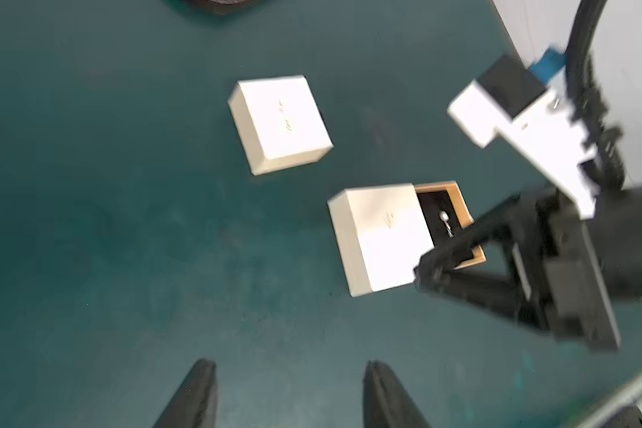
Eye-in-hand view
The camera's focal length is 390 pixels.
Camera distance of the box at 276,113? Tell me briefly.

Looking through the camera, the box at 276,113 is about 38.0 cm away.

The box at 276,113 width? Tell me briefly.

To fit around the box at 276,113, the fingers should spread 8.2 cm.

